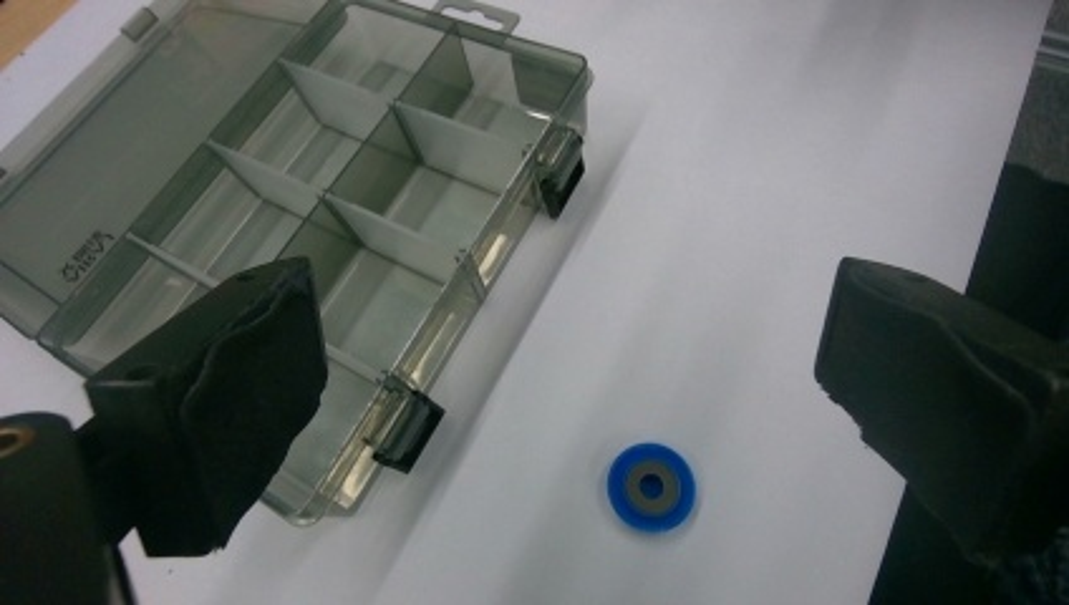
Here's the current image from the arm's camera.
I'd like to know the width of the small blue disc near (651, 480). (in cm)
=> 2.9cm.
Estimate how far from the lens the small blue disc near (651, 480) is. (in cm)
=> 18.8cm.
